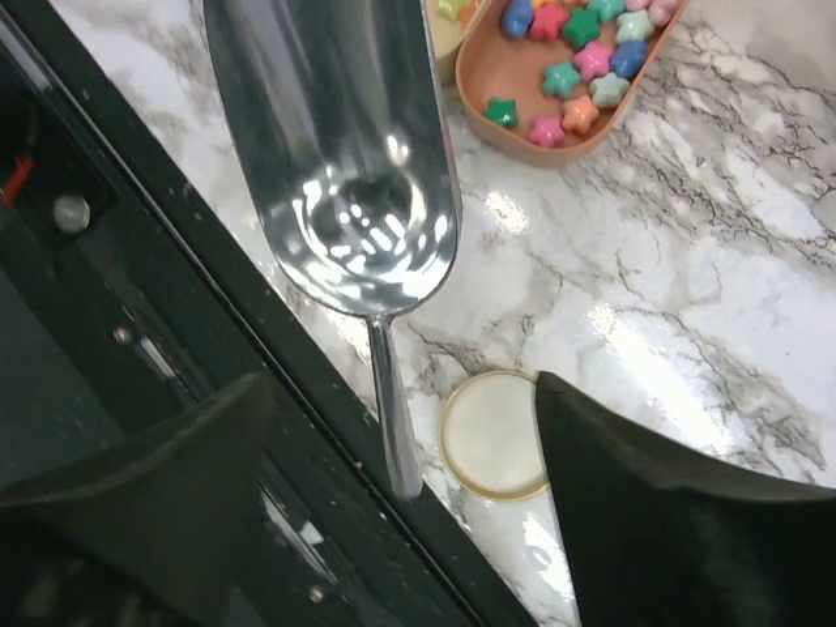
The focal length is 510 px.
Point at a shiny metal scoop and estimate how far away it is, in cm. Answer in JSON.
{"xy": [327, 81], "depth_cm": 12.6}
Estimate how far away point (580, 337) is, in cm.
33.9
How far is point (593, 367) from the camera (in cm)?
33.8
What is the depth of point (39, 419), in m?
0.40
